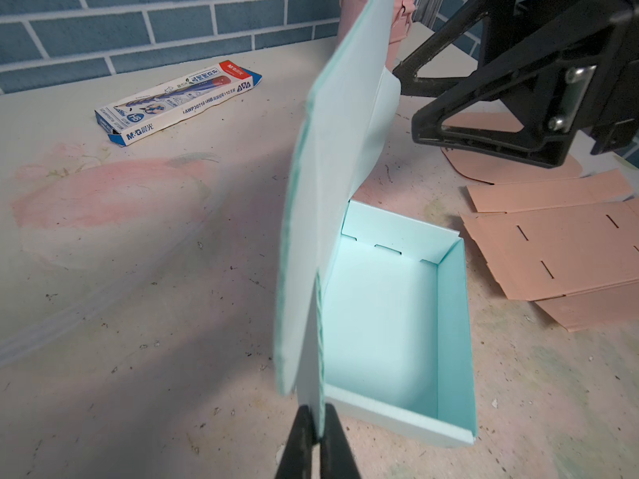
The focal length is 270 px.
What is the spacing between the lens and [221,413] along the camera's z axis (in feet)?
0.576

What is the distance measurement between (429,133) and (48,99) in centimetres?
42.0

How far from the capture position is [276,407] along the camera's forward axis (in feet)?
0.598

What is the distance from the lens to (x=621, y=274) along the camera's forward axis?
12.05 inches

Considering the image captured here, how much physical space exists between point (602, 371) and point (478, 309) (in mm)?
117

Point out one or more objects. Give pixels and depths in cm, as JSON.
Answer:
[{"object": "flat salmon cardboard blank", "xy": [571, 244], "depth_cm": 31.9}]

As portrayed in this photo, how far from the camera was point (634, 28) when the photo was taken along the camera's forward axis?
113mm

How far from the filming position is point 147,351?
7.49 inches

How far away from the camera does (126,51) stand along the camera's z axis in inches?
15.27

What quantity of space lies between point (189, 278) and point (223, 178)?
0.114 m

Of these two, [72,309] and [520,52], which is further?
[72,309]

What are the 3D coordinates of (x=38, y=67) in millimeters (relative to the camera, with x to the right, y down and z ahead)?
(-349, -200, 346)

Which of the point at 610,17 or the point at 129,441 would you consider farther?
the point at 129,441

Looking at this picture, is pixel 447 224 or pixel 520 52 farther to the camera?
pixel 447 224

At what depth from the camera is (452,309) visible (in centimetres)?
21.8

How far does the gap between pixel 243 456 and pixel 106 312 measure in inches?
5.66

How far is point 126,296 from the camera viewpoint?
0.688ft

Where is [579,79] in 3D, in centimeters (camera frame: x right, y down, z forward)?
(11.5, -6.5, 12.7)
